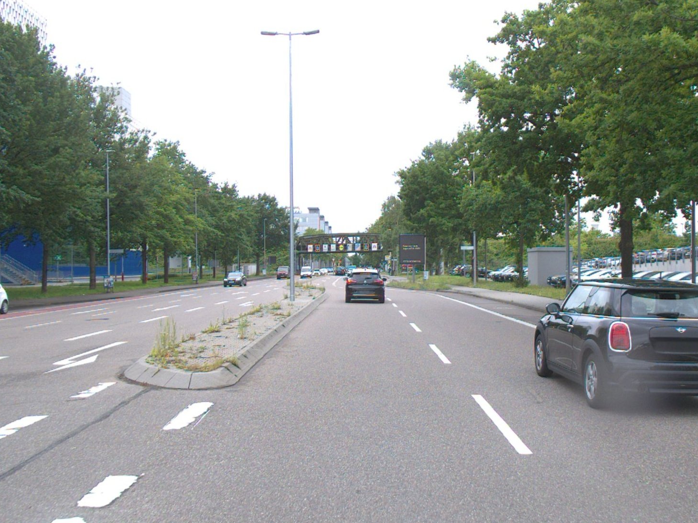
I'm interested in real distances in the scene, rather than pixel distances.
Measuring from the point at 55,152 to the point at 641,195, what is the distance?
3545 centimetres

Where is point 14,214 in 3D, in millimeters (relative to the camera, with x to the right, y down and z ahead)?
(-19700, -2607, 46825)

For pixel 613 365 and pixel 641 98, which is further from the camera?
pixel 641 98

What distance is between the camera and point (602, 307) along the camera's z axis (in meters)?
8.52

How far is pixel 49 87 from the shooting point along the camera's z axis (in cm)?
4704

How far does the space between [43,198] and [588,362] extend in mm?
42970

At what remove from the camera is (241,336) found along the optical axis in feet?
48.2

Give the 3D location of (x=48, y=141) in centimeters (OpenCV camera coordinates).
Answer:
(-1691, -649, 4476)

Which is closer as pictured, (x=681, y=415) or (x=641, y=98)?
(x=681, y=415)

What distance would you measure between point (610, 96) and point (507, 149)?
786 centimetres

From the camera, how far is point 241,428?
24.3 feet

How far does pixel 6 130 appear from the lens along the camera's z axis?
3987 cm

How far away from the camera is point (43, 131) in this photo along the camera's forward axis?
146 feet

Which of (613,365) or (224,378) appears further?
(224,378)

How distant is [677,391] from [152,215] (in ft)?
204

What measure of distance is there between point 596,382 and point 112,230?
68017 millimetres

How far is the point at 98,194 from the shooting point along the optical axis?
5831cm

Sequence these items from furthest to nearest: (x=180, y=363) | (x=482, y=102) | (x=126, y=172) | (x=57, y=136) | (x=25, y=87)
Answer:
1. (x=126, y=172)
2. (x=57, y=136)
3. (x=25, y=87)
4. (x=482, y=102)
5. (x=180, y=363)

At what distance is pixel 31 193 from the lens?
145ft

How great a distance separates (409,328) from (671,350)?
39.7ft

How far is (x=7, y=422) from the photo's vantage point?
802 cm

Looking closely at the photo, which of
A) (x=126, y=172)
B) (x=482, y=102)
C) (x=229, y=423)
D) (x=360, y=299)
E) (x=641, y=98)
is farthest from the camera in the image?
(x=126, y=172)

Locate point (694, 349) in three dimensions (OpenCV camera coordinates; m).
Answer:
(3.50, 0.85, 7.60)
